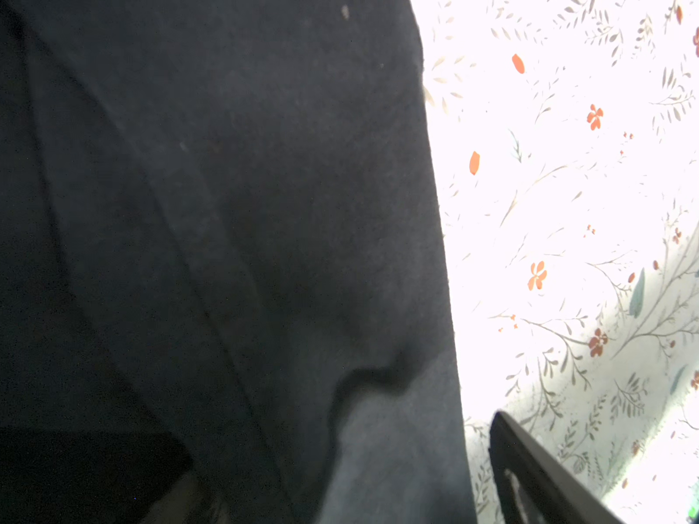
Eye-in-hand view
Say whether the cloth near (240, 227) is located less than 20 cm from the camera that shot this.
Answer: Yes
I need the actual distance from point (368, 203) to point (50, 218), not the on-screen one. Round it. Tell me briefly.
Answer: Somewhere around 8 cm.
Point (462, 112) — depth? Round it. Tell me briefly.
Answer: 12 cm, roughly.
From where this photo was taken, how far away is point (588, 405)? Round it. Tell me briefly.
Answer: 18 cm, roughly.
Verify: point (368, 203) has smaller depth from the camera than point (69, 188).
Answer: No
